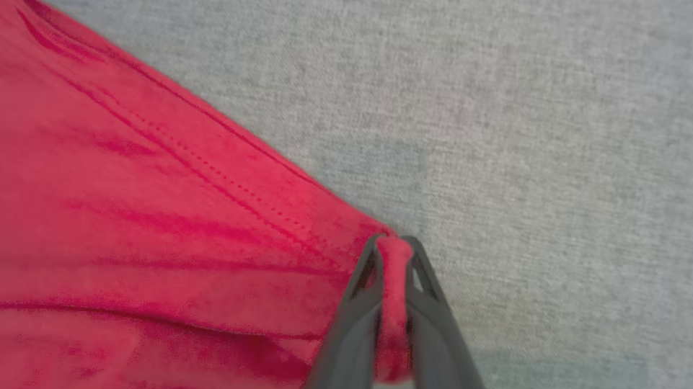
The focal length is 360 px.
What is the depth value of point (99,175)? Around 109 mm.
What's the range from the camera to point (575,237)? Around 102 mm.
What's the range from the camera to point (252,235)? Around 105 mm.
distance camera point (344,132) Around 109 mm.
